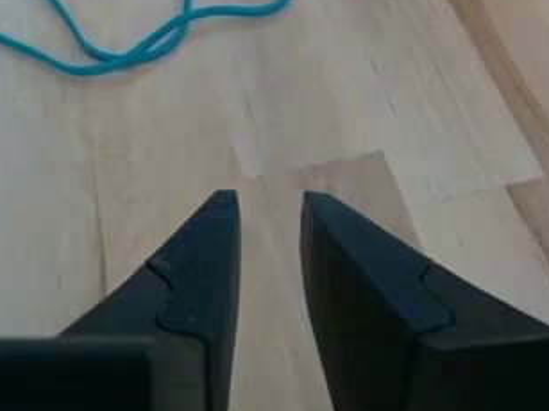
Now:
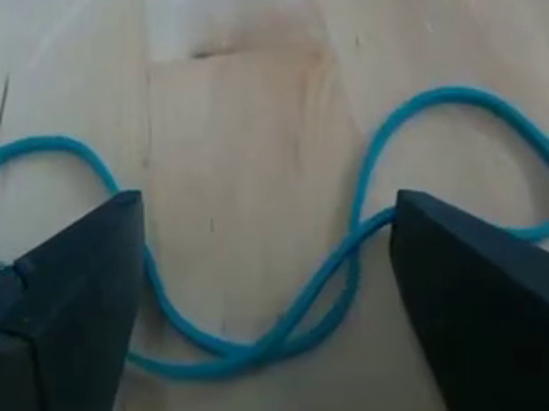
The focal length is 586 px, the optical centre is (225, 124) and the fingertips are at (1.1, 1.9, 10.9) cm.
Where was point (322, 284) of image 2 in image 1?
[162, 29]
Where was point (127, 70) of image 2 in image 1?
out of view
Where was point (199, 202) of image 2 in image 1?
out of view
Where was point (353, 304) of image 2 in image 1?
[181, 41]
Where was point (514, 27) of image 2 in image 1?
out of view
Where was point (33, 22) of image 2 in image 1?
out of view
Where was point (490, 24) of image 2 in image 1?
out of view
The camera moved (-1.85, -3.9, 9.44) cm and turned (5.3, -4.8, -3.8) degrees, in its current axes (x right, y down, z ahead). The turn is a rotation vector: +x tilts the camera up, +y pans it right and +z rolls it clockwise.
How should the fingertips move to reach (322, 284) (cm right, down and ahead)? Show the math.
Same point in image 1: (162, 29)
Lens distortion: small
Corrected for the turn = (162, 29) rotated by (-5.3, 4.8, 3.8) degrees = (216, 82)
Shift in y = 82 − 284 = -202 px
Pixels from centre = 82 − 124 = -42 px
Depth = (focal length × move down − pixels from centre × move ahead) ÷ shift = (586 × (-3.9) − (-42) × 9.44) ÷ (-202) = (-2285.4 − (-396.48)) ÷ (-202) = -1888.92 ÷ (-202) = 9.4 cm
Right of the camera = (x − centre x) × depth ÷ focal length = (322 − 225) × 9.4 ÷ 586 = 1.6 cm
Down from the camera = (y − centre y) × depth ÷ focal length = (284 − 124) × 9.4 ÷ 586 = 2.6 cm
Offset = (right, down, depth) − fingertips = (1.6, 2.6, 9.4) − (1.1, 1.9, 10.9) = (0.5, 0.7, -1.5) cm
Is that point where the fingertips would close? yes
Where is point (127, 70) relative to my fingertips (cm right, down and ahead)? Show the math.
Same point in image 1: out of view, so can't triangulate
Estimated depth ≈ 12.3 cm
Right of the camera = (x − centre x) × depth ÷ focal length = (127 − 225) × 12.3 ÷ 586 = -2.1 cm
Down from the camera = (y − centre y) × depth ÷ focal length = (70 − 124) × 12.3 ÷ 586 = -1.1 cm
Offset = (right, down, depth) − fingertips = (-2.1, -1.1, 12.3) − (1.1, 1.9, 10.9) = (-3.2, -3.0, 1.4) cm
Is that point where the fingertips would close? no
